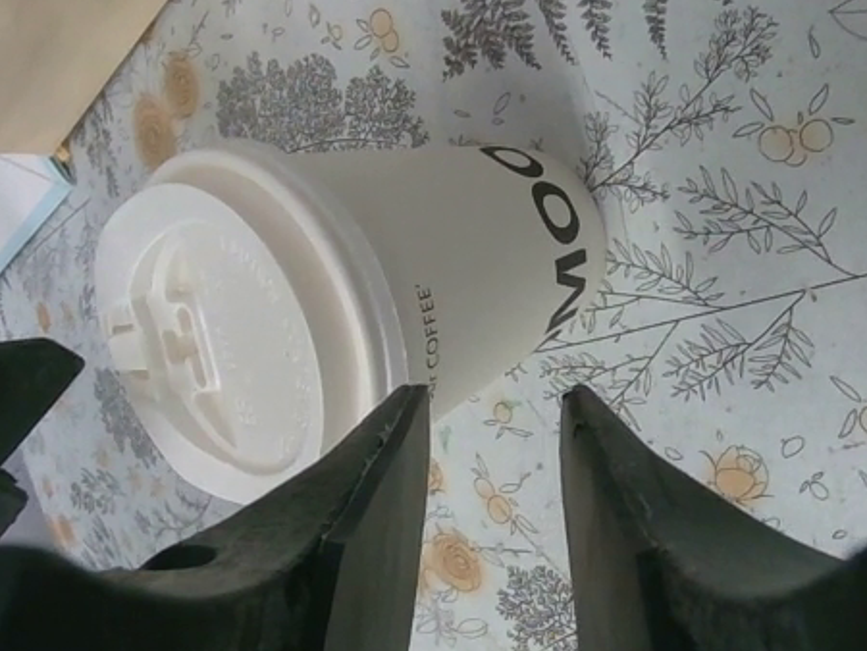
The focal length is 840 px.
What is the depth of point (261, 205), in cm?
16.8
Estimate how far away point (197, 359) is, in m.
0.193
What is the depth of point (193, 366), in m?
0.194
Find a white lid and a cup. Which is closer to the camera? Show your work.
White lid: pixel (214, 359), depth ≈ 18.9 cm
Cup: pixel (328, 278), depth ≈ 16.0 cm
Comparison: 16.0 < 18.9
Closer: cup
